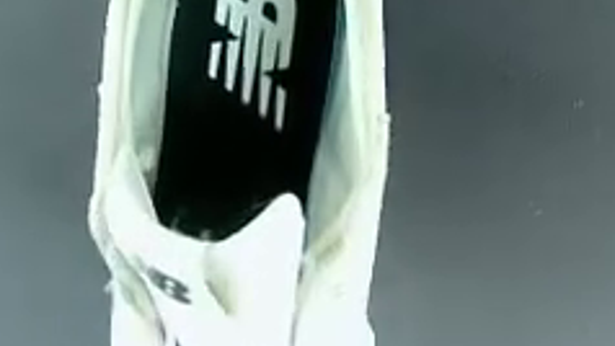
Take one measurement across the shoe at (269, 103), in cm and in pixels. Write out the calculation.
Actual size ≈ 8.3 cm
Endpoints: (99, 103), (383, 103)
Size in the image = 383 - 99 = 284 px
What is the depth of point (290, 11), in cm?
18.2
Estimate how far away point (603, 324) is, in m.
0.220
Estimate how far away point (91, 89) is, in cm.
23.9
